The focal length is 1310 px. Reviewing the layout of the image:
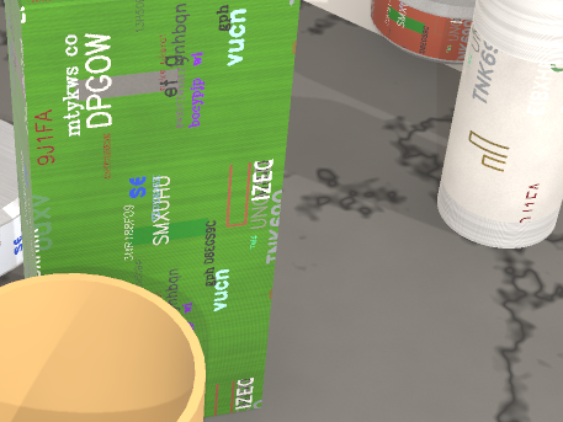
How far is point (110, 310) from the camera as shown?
0.41 m

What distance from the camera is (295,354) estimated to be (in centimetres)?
52.1

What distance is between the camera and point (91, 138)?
1.286 feet

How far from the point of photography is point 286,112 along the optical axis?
0.41m

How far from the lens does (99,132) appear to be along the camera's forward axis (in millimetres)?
391

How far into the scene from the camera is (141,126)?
39.5 centimetres

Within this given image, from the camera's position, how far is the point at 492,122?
1.779 feet

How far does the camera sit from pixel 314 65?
68.0 cm

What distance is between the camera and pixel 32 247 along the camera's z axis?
1.389 ft
